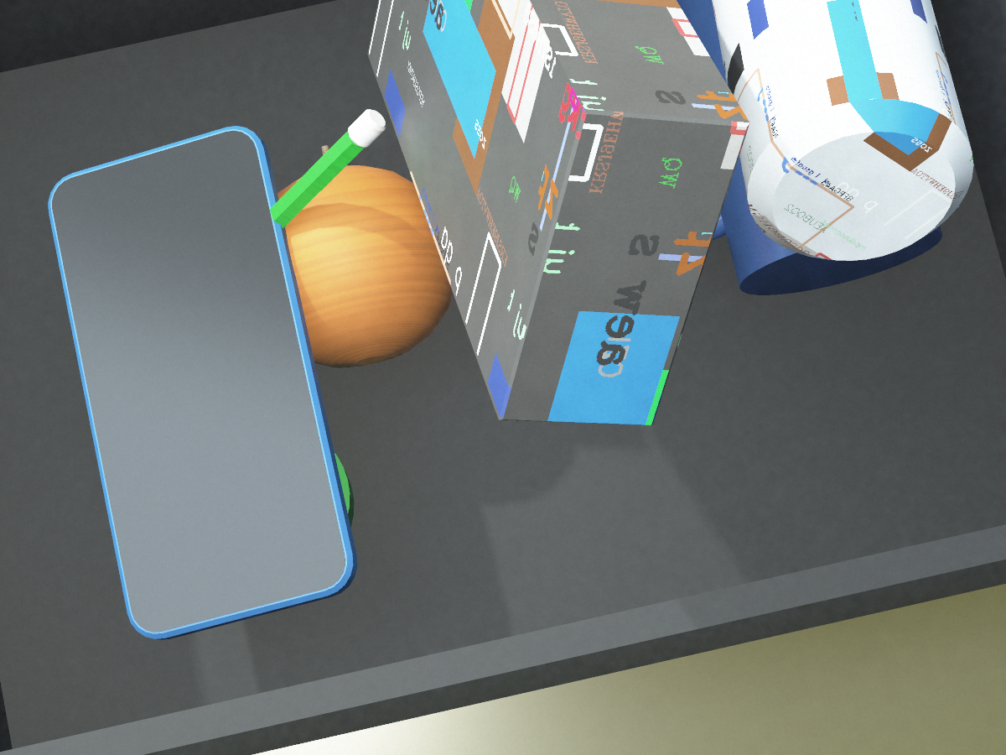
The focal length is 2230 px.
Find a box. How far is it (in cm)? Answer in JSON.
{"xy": [563, 186], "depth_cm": 52.5}
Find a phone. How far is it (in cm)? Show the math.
Pixel: (200, 386)
Opposite edges: (147, 151), (249, 617)
Size in the image = √((249 − 147)² + (617 − 151)²) = 477 px
Physical size ≈ 15.3 cm
Distance from the camera = focal length × physical size / size in the image = 2230 × 15.3 / 477 = 71.5 cm
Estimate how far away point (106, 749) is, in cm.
61.9
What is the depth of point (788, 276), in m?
0.73
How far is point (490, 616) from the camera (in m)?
0.74
